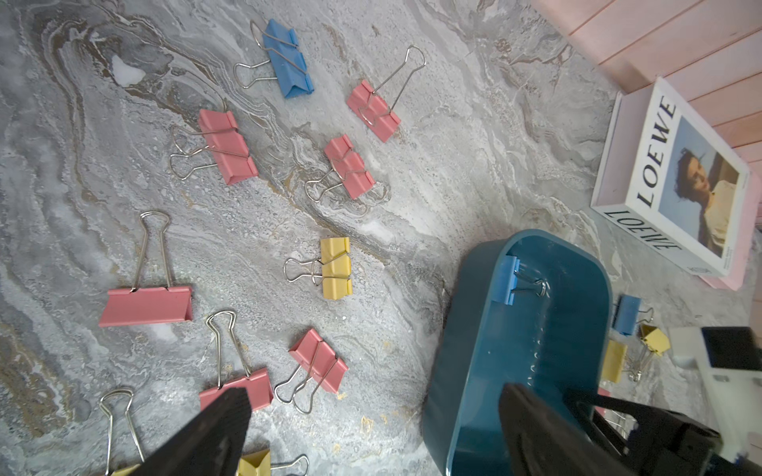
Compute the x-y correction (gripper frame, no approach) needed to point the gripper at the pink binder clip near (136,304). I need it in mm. Left 170 mm, down 34 mm
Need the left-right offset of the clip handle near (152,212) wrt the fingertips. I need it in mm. Left 167 mm
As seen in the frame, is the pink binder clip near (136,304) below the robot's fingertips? No
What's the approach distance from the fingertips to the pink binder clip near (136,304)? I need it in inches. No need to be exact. 4 in
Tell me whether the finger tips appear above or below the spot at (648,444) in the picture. Above
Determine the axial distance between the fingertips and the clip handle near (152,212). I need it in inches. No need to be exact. 5 in
